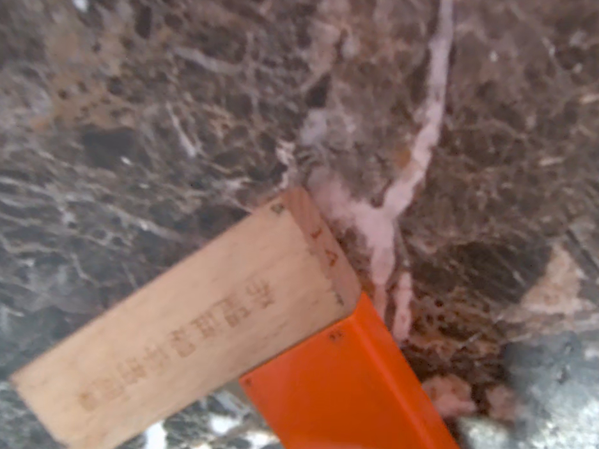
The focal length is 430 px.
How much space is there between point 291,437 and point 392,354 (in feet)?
0.091

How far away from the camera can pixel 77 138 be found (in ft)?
0.357

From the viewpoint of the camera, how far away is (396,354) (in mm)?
91

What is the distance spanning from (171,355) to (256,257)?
0.029 metres

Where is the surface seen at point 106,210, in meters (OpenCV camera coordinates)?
(-0.042, -0.002, 0.111)

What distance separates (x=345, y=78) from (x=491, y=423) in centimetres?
8.0

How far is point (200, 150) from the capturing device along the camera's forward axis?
101 millimetres

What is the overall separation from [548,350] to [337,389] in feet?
0.156

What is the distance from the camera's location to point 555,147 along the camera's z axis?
0.077 m

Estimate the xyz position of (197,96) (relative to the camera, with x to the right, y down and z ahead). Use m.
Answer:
(-0.020, -0.025, 0.098)

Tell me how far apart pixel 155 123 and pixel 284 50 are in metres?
0.032

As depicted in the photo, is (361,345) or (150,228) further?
(150,228)

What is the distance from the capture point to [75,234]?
0.115 m

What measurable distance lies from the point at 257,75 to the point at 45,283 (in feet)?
0.235

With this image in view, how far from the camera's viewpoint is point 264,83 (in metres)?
0.094

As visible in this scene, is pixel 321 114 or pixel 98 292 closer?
pixel 321 114

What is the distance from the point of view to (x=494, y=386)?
91mm

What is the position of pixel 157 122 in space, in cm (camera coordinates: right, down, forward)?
(-2.8, -2.0, 10.2)

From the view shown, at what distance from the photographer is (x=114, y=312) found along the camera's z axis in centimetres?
9.9

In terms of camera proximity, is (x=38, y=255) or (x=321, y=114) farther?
(x=38, y=255)

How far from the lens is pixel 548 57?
75 mm
